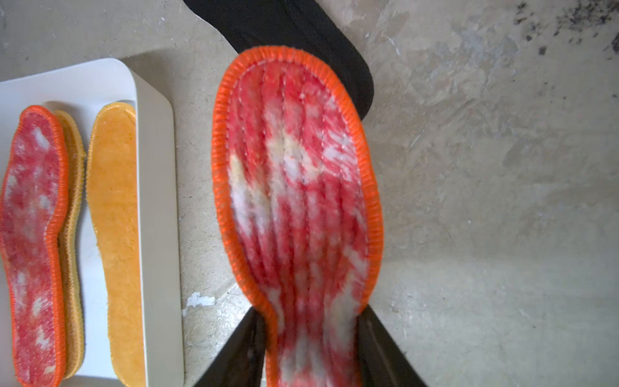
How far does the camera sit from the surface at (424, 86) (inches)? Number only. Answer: 6.2
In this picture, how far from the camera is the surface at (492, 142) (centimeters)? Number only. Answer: 14.8
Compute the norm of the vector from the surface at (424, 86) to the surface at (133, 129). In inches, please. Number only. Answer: 9.3
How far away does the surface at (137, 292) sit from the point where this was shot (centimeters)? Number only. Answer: 18.3
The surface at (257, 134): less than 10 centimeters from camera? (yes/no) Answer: yes
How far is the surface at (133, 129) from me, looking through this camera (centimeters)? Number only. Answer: 18.7
